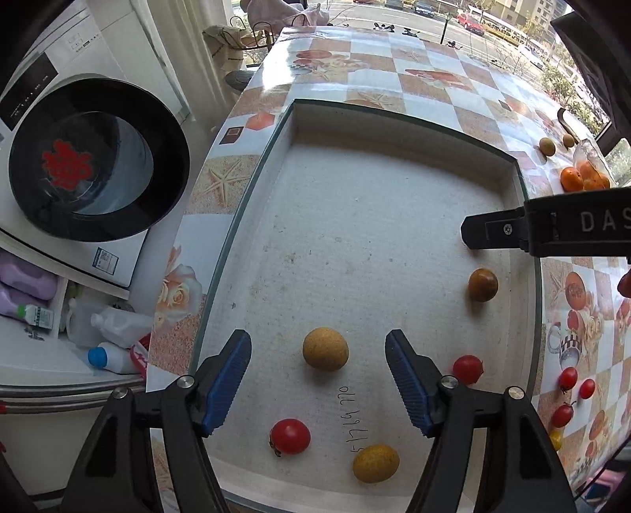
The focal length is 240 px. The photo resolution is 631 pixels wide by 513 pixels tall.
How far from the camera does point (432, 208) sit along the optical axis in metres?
0.169

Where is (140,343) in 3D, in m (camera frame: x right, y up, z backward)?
(-0.510, -0.213, -0.542)

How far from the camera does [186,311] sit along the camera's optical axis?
0.158 meters

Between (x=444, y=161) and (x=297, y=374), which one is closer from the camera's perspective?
(x=297, y=374)

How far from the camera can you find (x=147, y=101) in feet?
0.848

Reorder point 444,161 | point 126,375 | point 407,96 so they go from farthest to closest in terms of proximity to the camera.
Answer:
point 126,375
point 407,96
point 444,161

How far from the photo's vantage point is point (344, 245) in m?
0.163

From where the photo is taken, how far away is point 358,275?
0.156 metres

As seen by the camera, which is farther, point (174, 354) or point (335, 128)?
point (335, 128)

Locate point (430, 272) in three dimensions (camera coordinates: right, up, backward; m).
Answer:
(0.077, -0.002, -0.154)

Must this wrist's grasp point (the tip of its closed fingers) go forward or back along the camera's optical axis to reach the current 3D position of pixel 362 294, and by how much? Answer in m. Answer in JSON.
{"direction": "forward", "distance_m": 0.021}

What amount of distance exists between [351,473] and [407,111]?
326 mm

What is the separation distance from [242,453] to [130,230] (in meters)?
0.692

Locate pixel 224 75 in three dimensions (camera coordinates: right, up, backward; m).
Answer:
(-0.363, 0.758, -0.675)

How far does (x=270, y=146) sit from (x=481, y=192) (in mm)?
182

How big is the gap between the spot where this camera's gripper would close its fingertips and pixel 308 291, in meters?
0.032

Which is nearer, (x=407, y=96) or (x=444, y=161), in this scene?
(x=444, y=161)

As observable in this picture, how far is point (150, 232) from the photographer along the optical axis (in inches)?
31.69

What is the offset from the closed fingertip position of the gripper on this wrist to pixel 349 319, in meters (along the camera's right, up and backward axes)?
(0.020, 0.004, -0.017)

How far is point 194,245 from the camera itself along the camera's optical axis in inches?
6.82

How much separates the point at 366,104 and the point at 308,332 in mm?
232

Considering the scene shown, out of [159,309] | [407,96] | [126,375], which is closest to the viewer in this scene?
[159,309]

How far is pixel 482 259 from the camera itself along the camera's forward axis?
156mm

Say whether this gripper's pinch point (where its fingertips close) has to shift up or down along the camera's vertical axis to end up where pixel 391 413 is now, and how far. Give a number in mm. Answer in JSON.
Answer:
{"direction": "down", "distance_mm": 55}

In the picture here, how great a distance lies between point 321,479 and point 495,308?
0.172 meters

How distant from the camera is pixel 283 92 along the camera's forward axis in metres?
0.226

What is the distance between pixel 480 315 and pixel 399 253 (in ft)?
0.249
